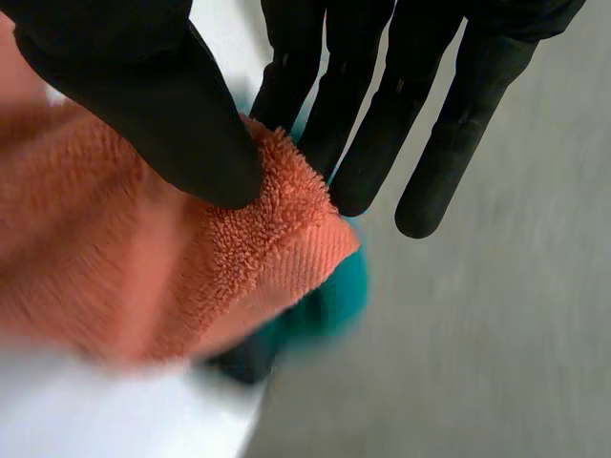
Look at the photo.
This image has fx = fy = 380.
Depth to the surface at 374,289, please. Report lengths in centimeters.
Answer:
About 75.2 cm from the camera.
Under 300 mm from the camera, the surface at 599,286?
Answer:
No
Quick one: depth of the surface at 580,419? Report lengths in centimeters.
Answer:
I'd estimate 75.2 cm.
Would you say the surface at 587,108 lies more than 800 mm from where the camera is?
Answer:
No
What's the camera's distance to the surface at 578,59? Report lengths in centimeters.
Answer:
50.1 cm, roughly.
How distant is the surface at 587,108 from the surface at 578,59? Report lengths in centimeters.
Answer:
roughly 6.9 cm
